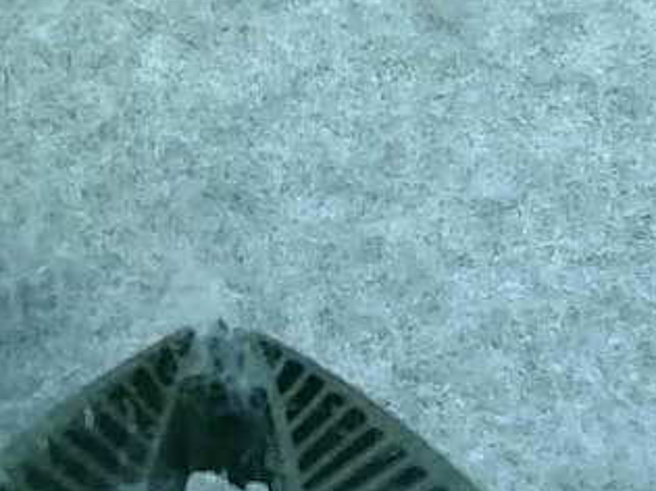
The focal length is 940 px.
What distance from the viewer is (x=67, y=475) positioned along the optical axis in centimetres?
10.0

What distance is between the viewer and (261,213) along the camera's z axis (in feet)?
0.57

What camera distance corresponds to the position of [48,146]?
0.570ft

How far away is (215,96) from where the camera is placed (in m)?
0.18

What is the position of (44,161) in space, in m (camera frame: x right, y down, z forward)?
(-0.053, -0.016, 0.173)

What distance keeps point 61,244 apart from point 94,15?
49 mm

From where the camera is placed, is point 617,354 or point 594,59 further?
point 594,59

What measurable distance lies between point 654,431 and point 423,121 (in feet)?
0.23

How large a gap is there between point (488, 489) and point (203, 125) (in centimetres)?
8.4

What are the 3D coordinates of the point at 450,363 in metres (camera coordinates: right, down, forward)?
(0.022, 0.021, 0.171)

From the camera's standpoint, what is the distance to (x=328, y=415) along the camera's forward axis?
0.11 metres

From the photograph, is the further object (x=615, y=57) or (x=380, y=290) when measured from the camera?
(x=615, y=57)

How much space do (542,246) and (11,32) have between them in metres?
0.11

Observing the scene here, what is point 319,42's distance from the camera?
189 mm

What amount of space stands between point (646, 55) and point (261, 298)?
3.83 inches

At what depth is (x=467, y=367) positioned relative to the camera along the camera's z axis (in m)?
0.17

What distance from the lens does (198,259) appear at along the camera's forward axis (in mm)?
171

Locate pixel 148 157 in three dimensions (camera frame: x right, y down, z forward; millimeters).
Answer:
(-34, -17, 176)

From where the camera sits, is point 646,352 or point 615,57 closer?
point 646,352

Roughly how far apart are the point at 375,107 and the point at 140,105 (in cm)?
4.6

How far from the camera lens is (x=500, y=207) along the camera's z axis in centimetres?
18.2
